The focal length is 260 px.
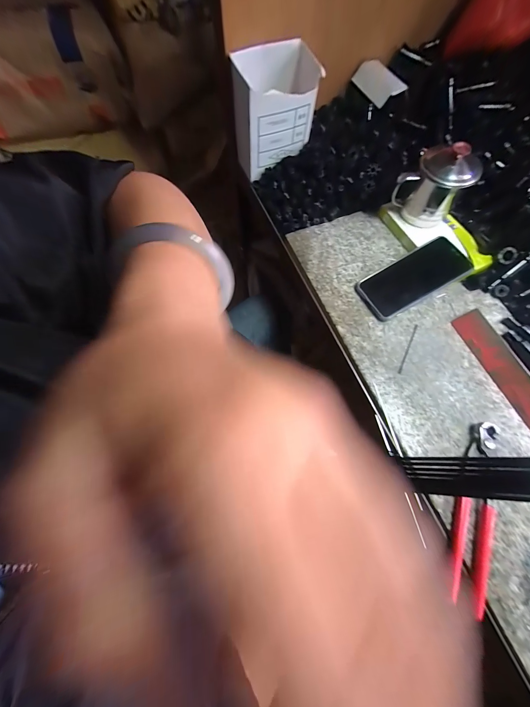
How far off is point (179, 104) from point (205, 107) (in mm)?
78

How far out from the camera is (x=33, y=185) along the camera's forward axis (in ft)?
0.554

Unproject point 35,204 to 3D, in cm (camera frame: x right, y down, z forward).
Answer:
(-14.9, -9.7, 17.1)

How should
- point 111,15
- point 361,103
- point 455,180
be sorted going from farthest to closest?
1. point 111,15
2. point 361,103
3. point 455,180

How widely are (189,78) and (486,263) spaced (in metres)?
0.871

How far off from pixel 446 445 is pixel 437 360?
11.7 centimetres

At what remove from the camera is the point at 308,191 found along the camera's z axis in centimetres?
46.7

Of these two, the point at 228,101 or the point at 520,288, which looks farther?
the point at 228,101

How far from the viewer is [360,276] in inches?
16.77

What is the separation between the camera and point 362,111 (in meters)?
0.477

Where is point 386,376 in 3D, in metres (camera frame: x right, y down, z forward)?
(0.170, 0.032, 0.369)

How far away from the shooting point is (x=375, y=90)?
462 mm

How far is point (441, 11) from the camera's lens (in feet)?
1.496

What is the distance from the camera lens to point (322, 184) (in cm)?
46.0

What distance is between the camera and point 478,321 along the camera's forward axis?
1.230ft

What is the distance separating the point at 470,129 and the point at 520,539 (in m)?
0.616

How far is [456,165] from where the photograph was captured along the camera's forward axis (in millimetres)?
366

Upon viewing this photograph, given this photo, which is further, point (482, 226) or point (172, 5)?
point (172, 5)

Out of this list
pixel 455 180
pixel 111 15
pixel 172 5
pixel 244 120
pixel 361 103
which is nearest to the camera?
pixel 455 180

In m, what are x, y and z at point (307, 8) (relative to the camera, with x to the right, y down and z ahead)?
(0.065, -0.527, 0.402)

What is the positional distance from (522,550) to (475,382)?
193 mm

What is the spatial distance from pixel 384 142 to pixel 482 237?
231mm

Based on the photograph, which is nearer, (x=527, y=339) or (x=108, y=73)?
(x=527, y=339)
